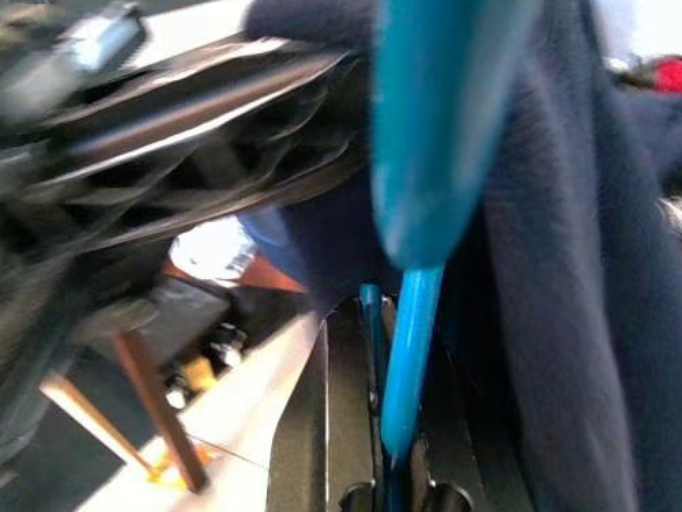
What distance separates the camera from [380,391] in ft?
0.25

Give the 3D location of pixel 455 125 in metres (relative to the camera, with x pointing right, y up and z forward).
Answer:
(0.013, 0.015, 0.062)

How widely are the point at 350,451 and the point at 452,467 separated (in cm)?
1.2

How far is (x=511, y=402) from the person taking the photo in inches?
3.08

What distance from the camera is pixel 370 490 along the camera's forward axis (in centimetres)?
6.4

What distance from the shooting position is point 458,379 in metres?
0.07

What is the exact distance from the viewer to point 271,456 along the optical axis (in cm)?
6.9

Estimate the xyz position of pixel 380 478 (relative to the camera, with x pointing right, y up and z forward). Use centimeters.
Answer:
(0.5, -2.7, 6.9)

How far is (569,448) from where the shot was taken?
74mm

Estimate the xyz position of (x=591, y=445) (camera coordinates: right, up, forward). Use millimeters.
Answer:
(33, -25, 74)

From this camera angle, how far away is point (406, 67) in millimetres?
60

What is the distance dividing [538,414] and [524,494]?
14mm

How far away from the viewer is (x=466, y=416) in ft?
0.23

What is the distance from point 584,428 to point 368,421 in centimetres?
2.9

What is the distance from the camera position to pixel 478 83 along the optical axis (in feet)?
0.20
